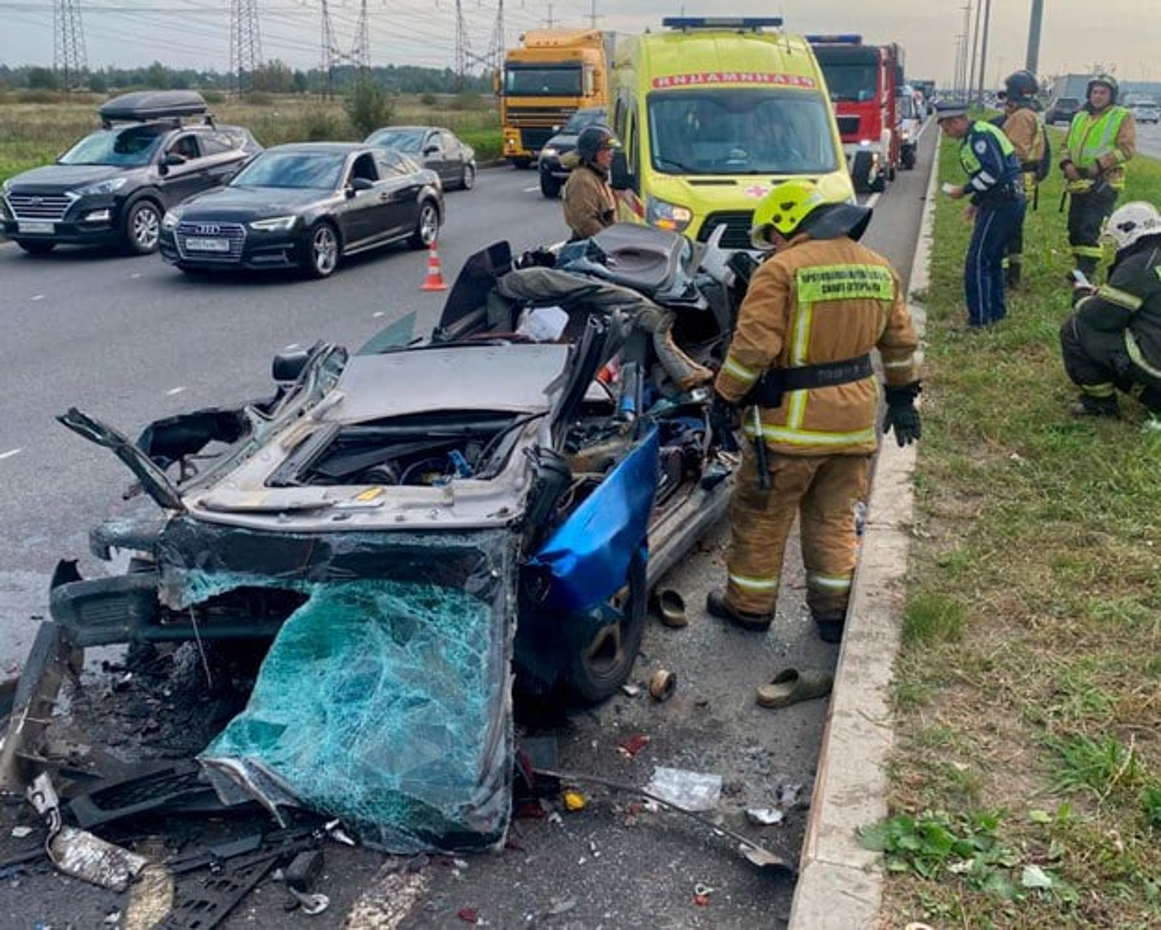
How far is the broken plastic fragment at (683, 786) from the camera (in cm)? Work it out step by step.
Opposite edges: (644, 786), (720, 797)
True size: about 24.5 cm
Size in the image = sqrt((720 - 644)^2 + (797 - 786)^2) = 77 px
Focal length: about 1190 px
Depth = focal length * true size / size in the image = 1190 * 24.5 / 77 = 378.6 cm
